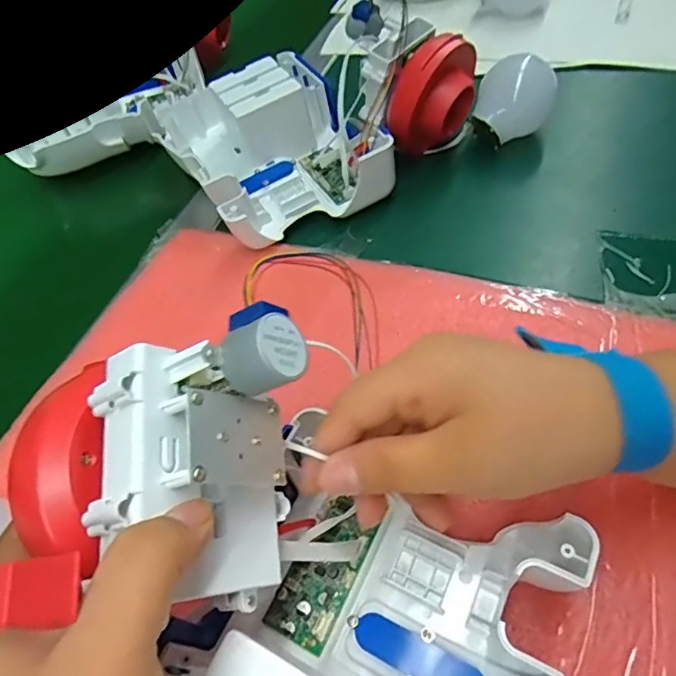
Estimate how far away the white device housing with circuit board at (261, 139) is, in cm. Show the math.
Endpoints: (224, 74), (338, 217)
Real size ≈ 14.9 cm
Size in pixels = √((338 - 224)² + (217 - 74)²) = 183 px
Focal length ≈ 530 px
Distance = focal length × real size / size in pixels = 530 × 14.9 / 183 = 43.2 cm
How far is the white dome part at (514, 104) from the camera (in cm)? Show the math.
Endpoints: (548, 63), (487, 126)
Real size ≈ 7.0 cm
Size in pixels = √((548 - 487)² + (126 - 63)²) = 88 px
Distance = focal length × real size / size in pixels = 530 × 7.0 / 88 = 42.2 cm
